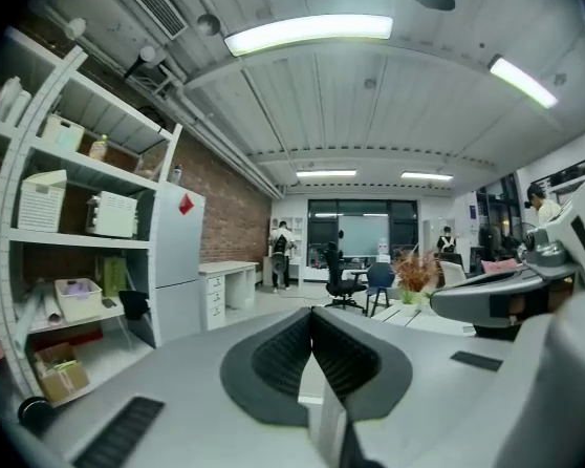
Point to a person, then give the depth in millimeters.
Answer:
(280, 254), 3372 millimeters

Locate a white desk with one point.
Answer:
(224, 283)

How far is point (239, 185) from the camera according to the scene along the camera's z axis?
309.6cm

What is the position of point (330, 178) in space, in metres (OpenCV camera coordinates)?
(0.989, -1.448, 3.910)

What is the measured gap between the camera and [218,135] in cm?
183.6

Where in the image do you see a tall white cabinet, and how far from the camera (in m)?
[177, 262], 1.198 m

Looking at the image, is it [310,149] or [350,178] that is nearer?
[310,149]

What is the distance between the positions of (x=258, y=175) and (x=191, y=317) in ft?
9.082

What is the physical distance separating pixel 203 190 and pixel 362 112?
251.4cm

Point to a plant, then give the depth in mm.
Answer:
(416, 272), 496 mm

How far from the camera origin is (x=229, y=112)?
185.6 cm

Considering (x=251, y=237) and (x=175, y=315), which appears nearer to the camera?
(x=175, y=315)

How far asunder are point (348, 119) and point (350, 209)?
2.754 m

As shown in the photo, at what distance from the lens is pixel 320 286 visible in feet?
12.527

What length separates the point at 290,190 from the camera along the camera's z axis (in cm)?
456.6

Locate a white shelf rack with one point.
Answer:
(73, 240)

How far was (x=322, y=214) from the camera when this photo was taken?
14.685 feet

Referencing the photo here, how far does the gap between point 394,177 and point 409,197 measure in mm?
835

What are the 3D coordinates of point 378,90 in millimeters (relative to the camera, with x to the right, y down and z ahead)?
(964, -1670, 1269)

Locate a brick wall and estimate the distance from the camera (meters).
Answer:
(231, 216), 2.878 meters

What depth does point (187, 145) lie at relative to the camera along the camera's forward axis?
5.810 feet

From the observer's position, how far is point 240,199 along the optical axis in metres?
3.163

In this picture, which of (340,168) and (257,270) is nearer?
(340,168)
